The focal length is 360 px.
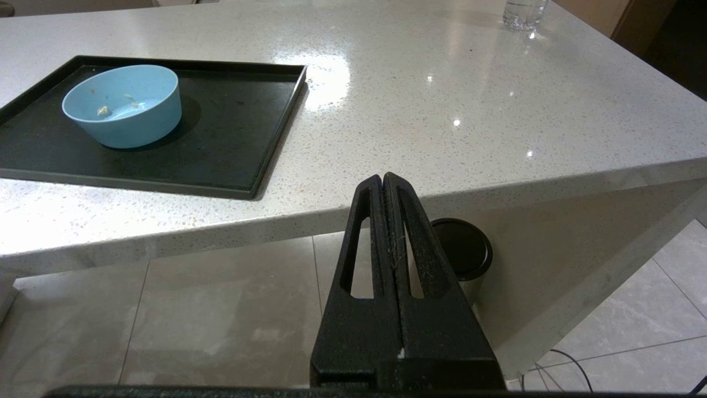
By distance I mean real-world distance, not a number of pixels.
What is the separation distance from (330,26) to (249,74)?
0.213 m

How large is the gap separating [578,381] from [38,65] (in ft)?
4.706

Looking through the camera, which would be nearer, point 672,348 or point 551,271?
point 551,271

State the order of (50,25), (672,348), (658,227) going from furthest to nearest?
1. (672,348)
2. (50,25)
3. (658,227)

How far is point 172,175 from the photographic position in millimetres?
380

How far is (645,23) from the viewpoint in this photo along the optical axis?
192.7cm

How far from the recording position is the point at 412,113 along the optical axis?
459 mm

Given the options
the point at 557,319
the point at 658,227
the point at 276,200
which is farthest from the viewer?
the point at 557,319

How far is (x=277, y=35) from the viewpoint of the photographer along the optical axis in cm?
61.9

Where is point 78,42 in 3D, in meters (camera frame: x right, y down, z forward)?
(-0.474, -0.272, 0.603)

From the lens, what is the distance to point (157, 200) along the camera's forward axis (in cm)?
35.9

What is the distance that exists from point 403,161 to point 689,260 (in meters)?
1.490

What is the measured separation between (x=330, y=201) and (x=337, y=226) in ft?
0.084

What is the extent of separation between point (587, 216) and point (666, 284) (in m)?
0.920

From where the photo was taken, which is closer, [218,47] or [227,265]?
[218,47]

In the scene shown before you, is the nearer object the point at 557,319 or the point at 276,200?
the point at 276,200

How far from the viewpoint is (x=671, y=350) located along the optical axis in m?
1.082

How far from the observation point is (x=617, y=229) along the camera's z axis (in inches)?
22.89

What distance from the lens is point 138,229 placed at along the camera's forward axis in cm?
33.2

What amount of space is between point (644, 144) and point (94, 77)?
0.664 m

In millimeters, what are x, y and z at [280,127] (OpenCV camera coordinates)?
(-90, -88, 422)

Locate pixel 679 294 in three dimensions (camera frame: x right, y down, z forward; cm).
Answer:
(109.7, 31.5, 120.4)

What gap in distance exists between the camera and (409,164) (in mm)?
391
